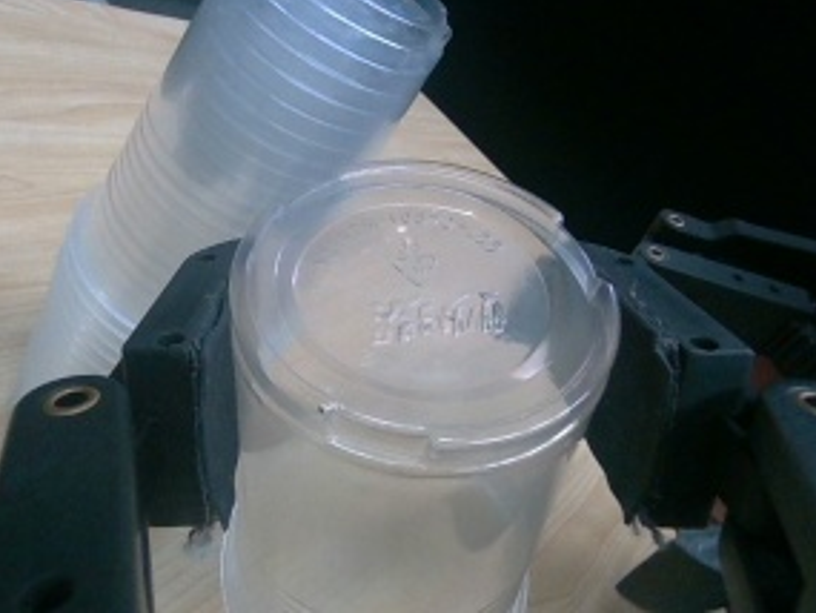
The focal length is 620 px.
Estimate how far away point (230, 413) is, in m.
0.087
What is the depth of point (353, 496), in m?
0.083
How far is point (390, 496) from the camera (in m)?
0.081
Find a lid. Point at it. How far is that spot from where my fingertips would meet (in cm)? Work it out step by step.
Where the fingertips would meet: pixel (402, 311), depth: about 11.4 cm
Lid: pixel (422, 302), depth: about 9.1 cm
Forward = object depth - fingertip depth = 9.1 - 11.4 = -2.3 cm
Right of the fingertips: about 0.1 cm
Down from the fingertips: about -0.3 cm
Distance = sqrt(forward^2 + right^2 + down^2) = sqrt((-2.3)^2 + 0.1^2 + (-0.3)^2) = 2.3 cm
